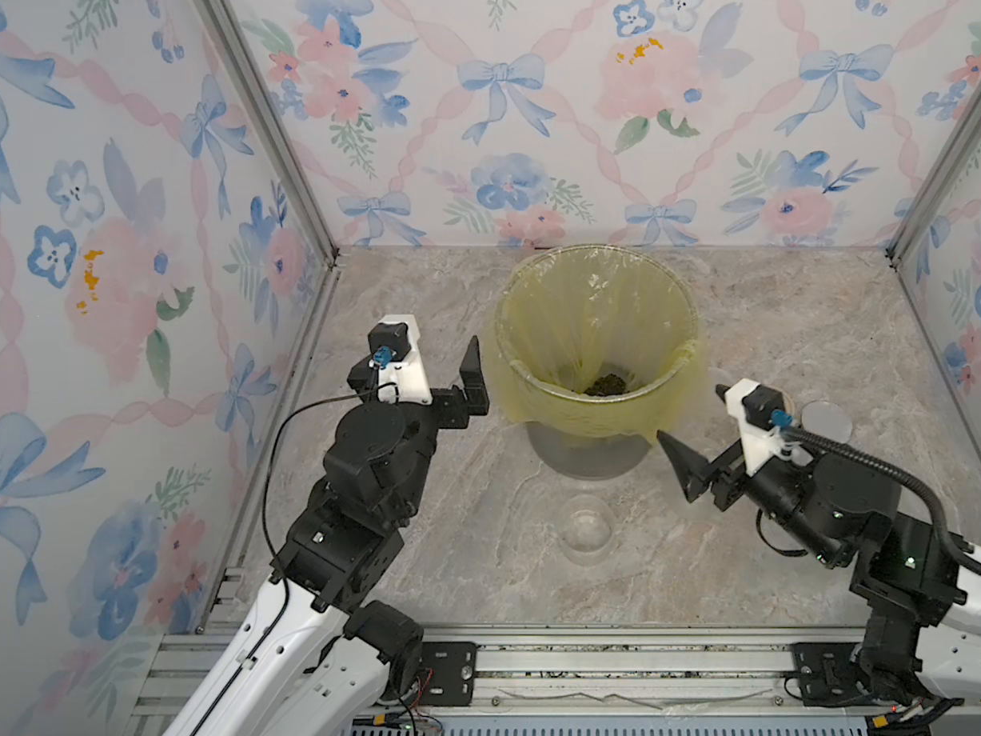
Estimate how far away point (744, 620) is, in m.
0.806
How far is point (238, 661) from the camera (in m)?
0.452
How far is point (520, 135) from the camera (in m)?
1.068
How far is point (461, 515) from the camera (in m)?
0.890
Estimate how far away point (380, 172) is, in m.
1.131
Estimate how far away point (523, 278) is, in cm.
82.3
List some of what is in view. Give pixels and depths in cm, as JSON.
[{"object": "yellow plastic bin liner", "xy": [618, 326], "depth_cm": 89.6}, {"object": "grey mesh trash bin", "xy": [588, 457], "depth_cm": 95.1}]
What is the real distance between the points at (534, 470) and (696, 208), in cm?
61.1
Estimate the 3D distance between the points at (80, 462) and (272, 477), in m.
0.272
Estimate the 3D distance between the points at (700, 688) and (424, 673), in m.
0.351
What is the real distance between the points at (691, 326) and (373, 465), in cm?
43.4
